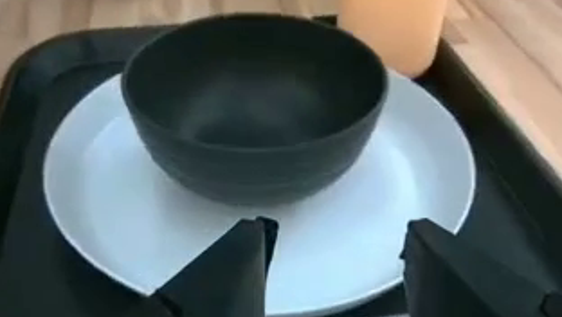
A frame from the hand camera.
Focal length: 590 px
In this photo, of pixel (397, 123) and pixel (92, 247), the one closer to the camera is pixel (92, 247).
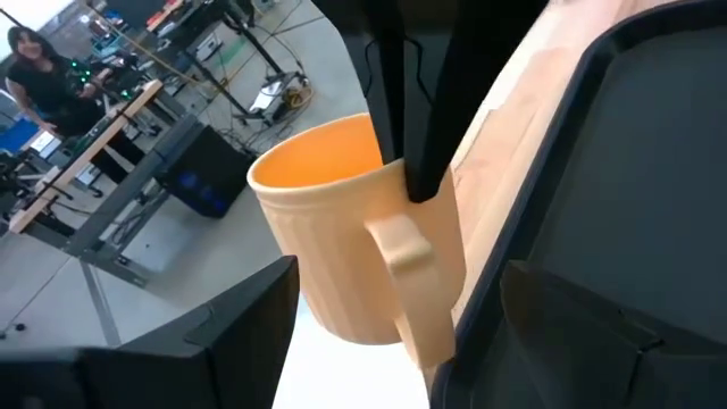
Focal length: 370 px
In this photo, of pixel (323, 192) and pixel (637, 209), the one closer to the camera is pixel (323, 192).
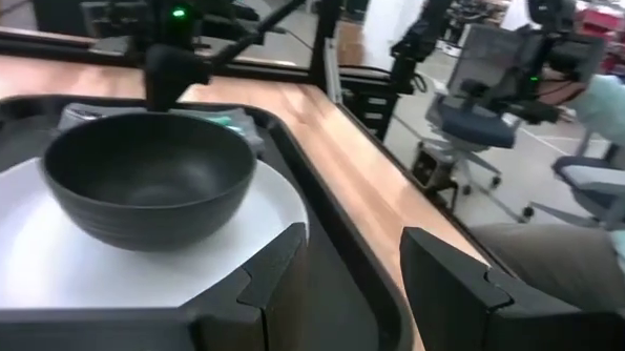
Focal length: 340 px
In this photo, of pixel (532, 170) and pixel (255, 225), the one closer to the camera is pixel (255, 225).
